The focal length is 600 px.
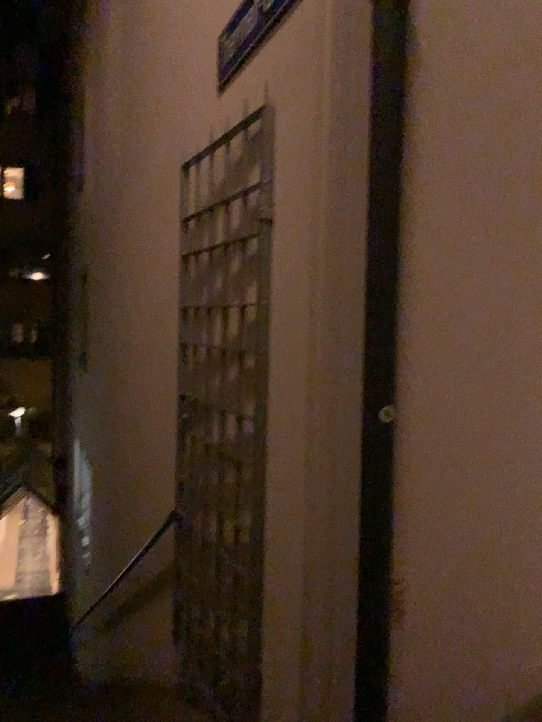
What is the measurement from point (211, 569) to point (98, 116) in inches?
161

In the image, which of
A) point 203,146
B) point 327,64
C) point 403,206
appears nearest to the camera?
point 327,64

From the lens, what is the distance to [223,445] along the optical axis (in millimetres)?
2166

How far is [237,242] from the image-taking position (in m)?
2.04

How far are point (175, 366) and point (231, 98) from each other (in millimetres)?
1319

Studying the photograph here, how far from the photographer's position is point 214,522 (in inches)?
88.7

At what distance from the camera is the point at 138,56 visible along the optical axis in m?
3.97

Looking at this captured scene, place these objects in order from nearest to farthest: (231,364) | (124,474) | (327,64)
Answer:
1. (327,64)
2. (231,364)
3. (124,474)

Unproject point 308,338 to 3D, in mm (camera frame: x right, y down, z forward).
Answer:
(98, -38, 1561)

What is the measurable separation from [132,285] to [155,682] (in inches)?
91.7

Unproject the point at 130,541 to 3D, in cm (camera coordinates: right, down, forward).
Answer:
(-92, 124, 396)

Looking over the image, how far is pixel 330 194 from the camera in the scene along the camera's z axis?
156 cm

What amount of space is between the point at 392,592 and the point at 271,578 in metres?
0.36

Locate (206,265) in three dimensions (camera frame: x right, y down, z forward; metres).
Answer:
(-0.25, -0.35, 2.38)

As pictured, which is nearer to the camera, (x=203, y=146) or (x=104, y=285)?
(x=203, y=146)

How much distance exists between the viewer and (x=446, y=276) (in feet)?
6.16

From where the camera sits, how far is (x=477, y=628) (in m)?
2.08

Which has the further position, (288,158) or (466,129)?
(466,129)

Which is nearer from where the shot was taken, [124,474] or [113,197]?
[124,474]

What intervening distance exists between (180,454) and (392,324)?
1.39 m

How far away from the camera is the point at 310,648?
1.54 metres

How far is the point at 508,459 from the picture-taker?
216 cm

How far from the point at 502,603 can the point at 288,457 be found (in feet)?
3.84
